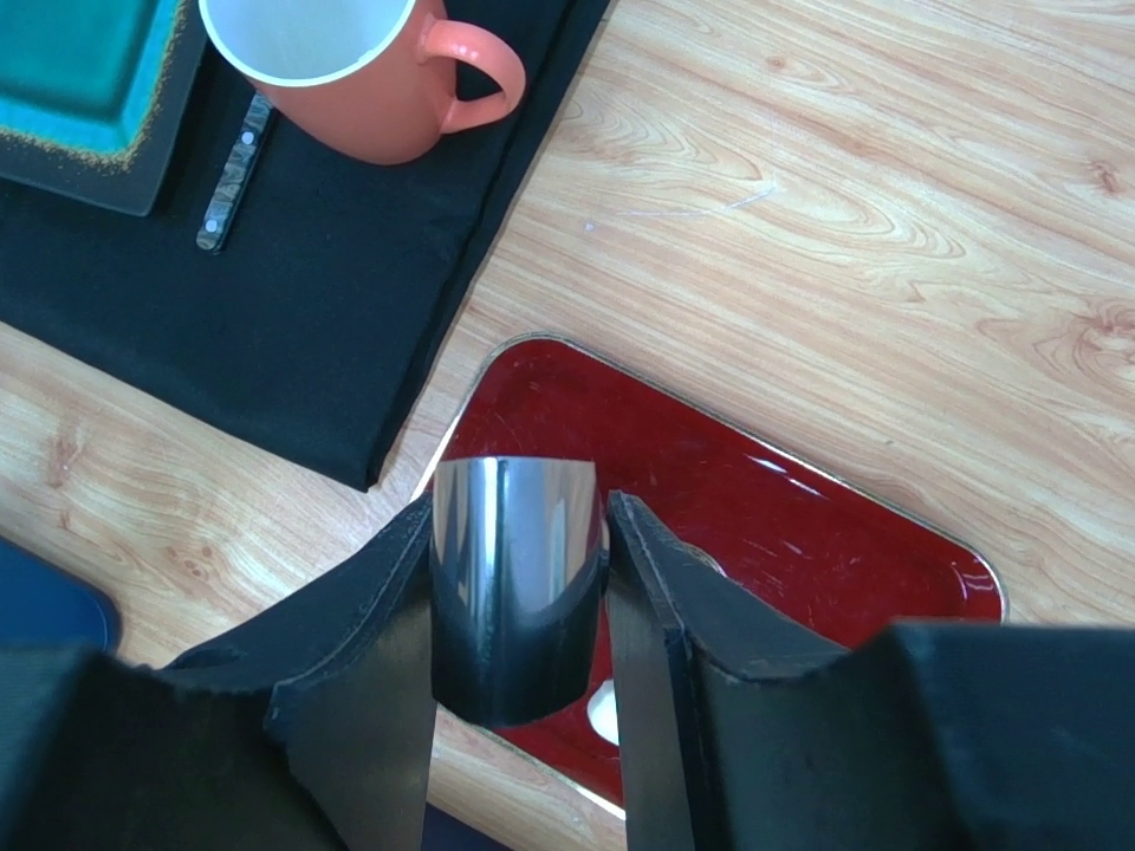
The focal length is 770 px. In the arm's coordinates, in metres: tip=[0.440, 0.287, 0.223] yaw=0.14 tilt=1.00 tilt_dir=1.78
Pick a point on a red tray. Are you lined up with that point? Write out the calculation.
Red tray: at (851, 565)
Spot straight below the gripper: (521, 510)
Gap right in the image ≈ 0.119 m
Gap up in the image ≈ -0.026 m
Image right, in the arm's axes = (cos(yaw), sin(yaw)) = (cos(0.14), sin(0.14)) = (0.990, 0.140)
Image up, in the arm's axes = (-sin(yaw), cos(yaw)) = (-0.140, 0.990)
Move = gap right · image right + gap up · image up = 0.119 · (0.990, 0.140) + (-0.026) · (-0.140, 0.990) = (0.121, -0.009) m
Goal = tip + move = (0.440, 0.287) + (0.121, -0.009) = (0.561, 0.278) m
Distance to move = √(0.121² + (-0.009)²) = 0.121 m
Lined up (within 0.02 m)? 0.121 ≥ 0.02, so no
